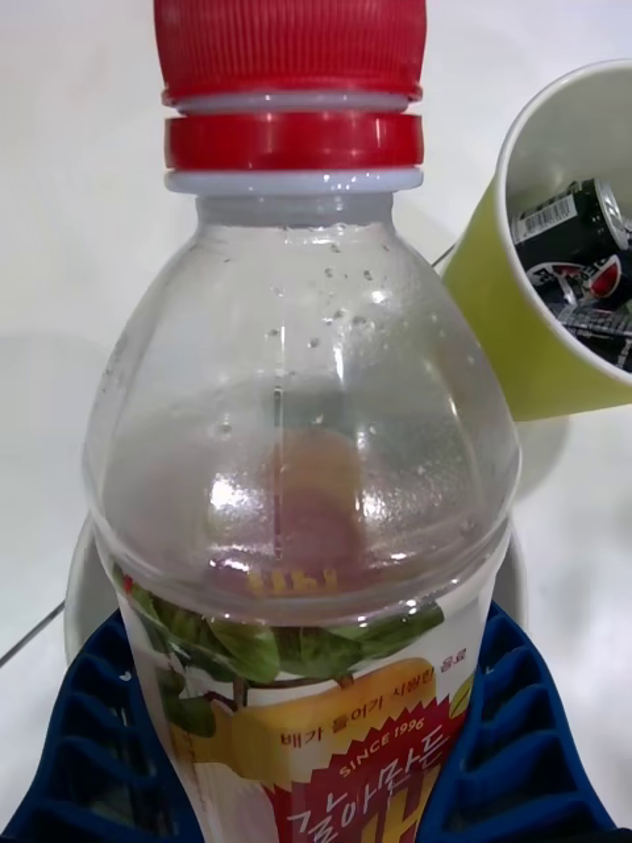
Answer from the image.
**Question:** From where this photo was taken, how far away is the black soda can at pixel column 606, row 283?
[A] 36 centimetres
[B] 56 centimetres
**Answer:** A

